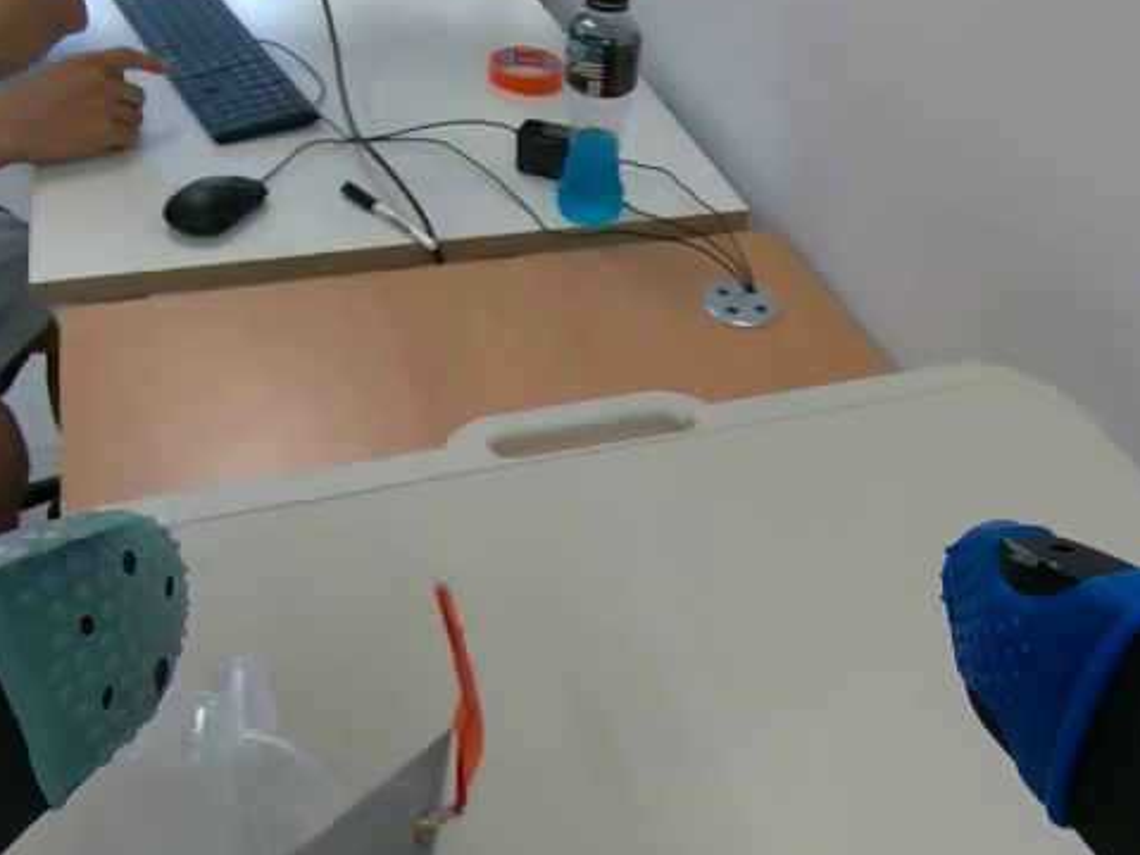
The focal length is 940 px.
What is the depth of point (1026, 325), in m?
0.710
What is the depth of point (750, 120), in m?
1.001
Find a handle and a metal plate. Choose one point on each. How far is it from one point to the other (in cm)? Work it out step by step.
Handle: at (615, 420), depth ≈ 46.9 cm
Metal plate: at (729, 301), depth ≈ 90.0 cm
Gap in the image plane ≈ 19.1 cm
Depth gap = 90.0 − 46.9 = 43.1 cm
Total distance = √(gap in the image plane² + depth gap²) = √(19.1² + 43.1²) = 47.1 cm
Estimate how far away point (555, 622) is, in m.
0.377
